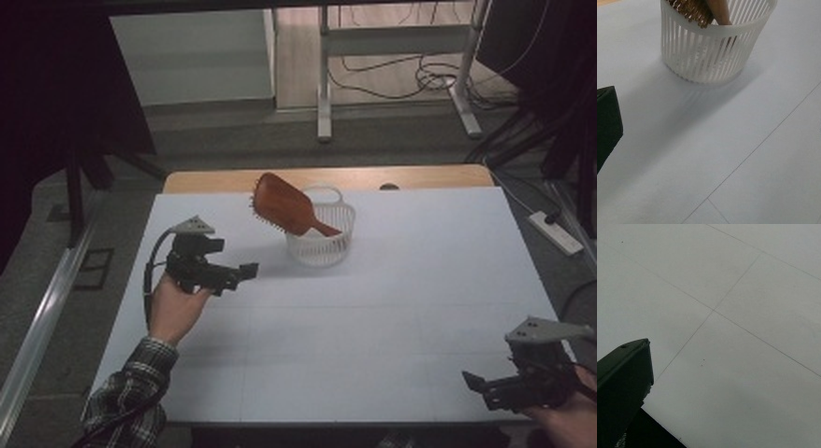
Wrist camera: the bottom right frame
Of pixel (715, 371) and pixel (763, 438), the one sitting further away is pixel (715, 371).
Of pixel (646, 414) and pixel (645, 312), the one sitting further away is pixel (645, 312).
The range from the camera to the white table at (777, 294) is 20.3cm.
